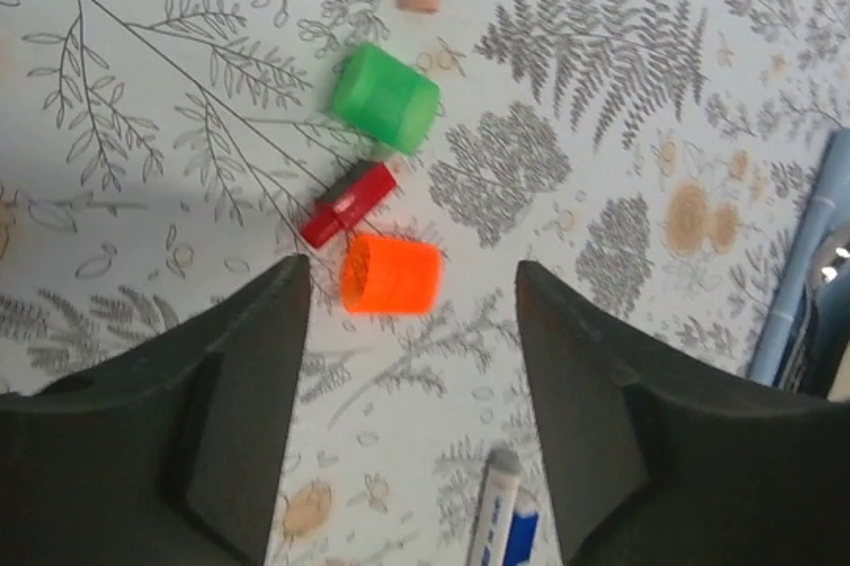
Query: Which is at a greater distance from the camera, the orange cap at (392, 275) or the marker at (501, 486)?
A) the orange cap B) the marker
Result: B
Query: Find the true width of the orange cap at (392, 275).
A) 34 mm B) 20 mm
Result: A
Query: What's your best estimate of how long the red pen cap at (347, 201) is?
A) 57 mm B) 35 mm
Result: B
Query: How wide do my fingers need to spread to hold the red pen cap at (347, 201)?
Result: 14 mm
Query: How far is the red pen cap at (347, 201) from where the picture was taken?
A) 195 mm B) 402 mm C) 280 mm D) 136 mm
Result: A
